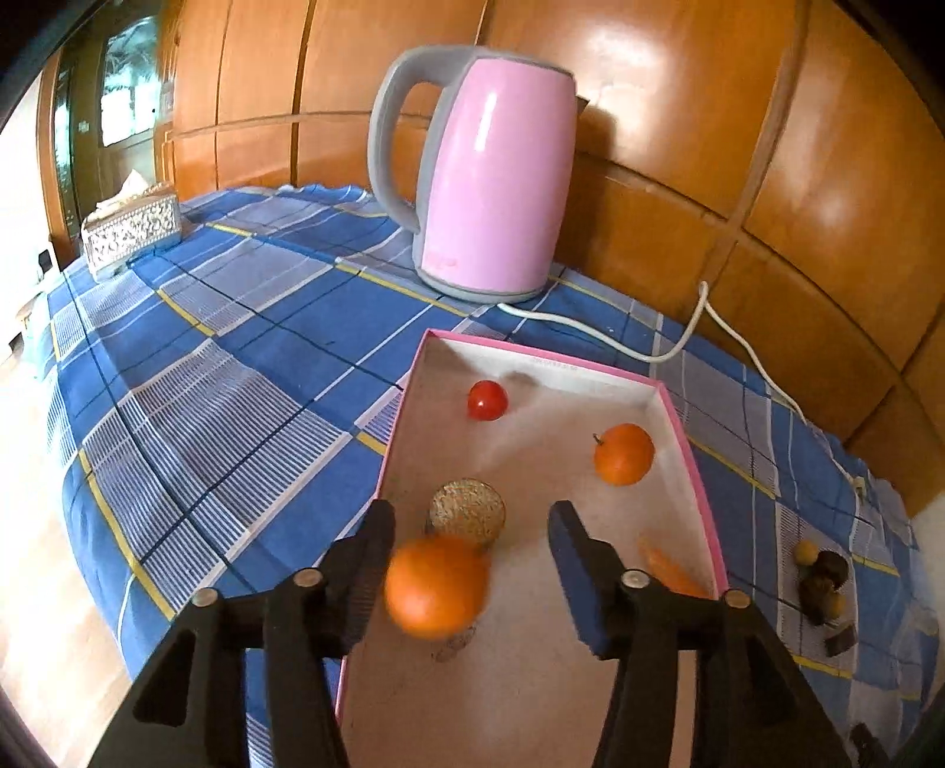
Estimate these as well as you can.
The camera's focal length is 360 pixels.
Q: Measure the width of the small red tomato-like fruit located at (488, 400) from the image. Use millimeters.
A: about 25 mm
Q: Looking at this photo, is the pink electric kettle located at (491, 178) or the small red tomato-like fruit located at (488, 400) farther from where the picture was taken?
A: the pink electric kettle
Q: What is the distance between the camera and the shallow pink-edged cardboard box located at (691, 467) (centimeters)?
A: about 20.5 cm
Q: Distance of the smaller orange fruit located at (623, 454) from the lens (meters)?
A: about 0.197 m
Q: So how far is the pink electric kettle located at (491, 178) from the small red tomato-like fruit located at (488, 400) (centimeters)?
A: about 19.0 cm
